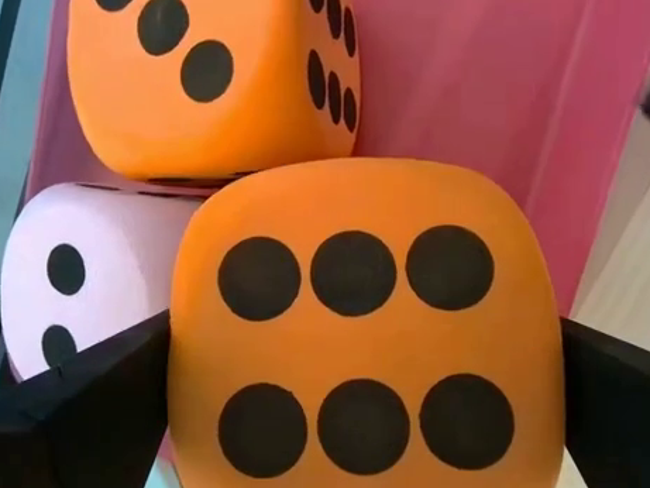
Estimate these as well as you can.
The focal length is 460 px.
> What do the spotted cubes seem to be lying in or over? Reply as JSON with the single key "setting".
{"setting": "a pink tray or box"}
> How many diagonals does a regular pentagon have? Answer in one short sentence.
A regular pentagon has five diagonals.
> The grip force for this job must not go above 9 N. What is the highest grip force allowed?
9 N
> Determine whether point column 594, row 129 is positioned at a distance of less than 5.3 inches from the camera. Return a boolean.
false
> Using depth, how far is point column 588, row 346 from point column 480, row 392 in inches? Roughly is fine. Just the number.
1
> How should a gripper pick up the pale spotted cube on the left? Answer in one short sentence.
Grip it gently on two opposite sides so that it isn't squashed or dropped.
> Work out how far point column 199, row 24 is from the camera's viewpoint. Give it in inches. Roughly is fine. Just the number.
5
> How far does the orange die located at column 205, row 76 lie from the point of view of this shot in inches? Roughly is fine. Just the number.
5
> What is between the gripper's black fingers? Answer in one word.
Die
